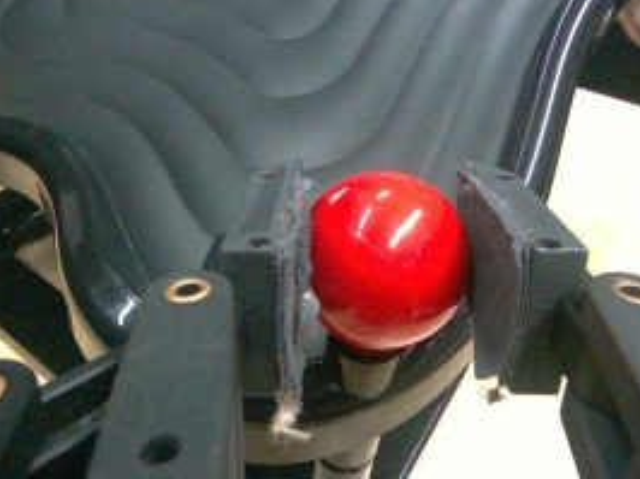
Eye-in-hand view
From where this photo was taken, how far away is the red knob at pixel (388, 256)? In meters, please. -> It's roughly 0.090m from the lens.
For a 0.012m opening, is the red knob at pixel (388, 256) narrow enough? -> No
